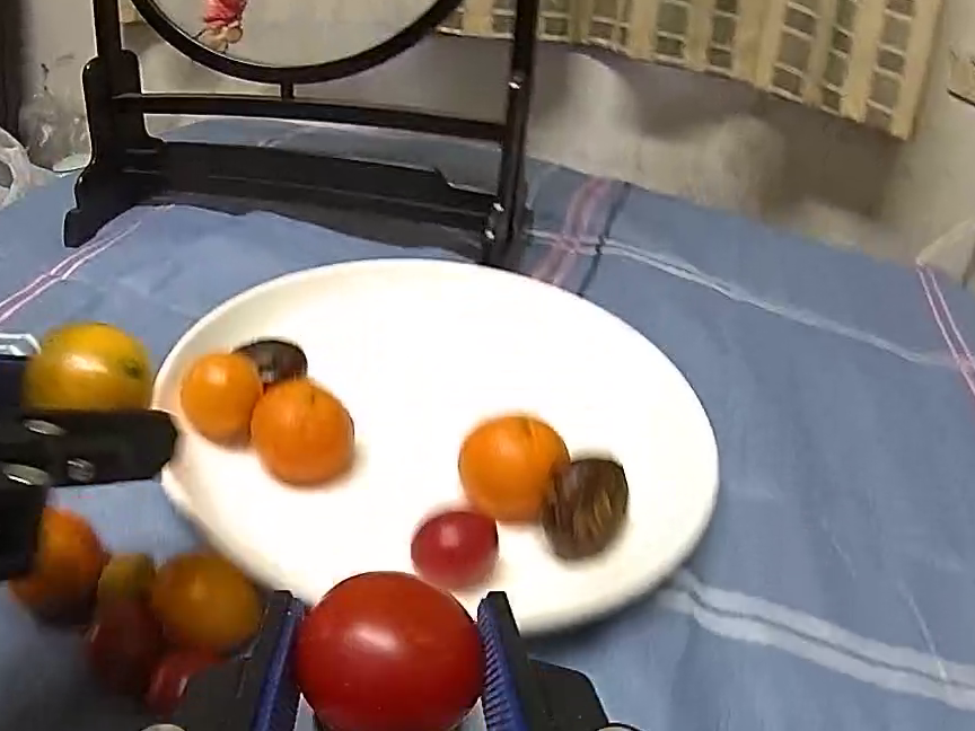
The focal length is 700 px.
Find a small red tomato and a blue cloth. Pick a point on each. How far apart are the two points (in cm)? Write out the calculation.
Small red tomato: pixel (458, 542), depth ≈ 24.3 cm
Blue cloth: pixel (897, 607), depth ≈ 24.7 cm
Offset in the image plane ≈ 21.0 cm
Depth offset = 24.7 − 24.3 = 0.4 cm
Straight-line distance = √(offset in the image plane² + depth offset²) = √(21.0² + 0.4²) = 21.0 cm
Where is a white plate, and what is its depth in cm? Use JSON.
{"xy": [428, 348], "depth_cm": 38.1}
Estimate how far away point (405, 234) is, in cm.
51.9
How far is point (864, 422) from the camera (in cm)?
35.2
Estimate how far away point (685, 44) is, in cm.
80.5
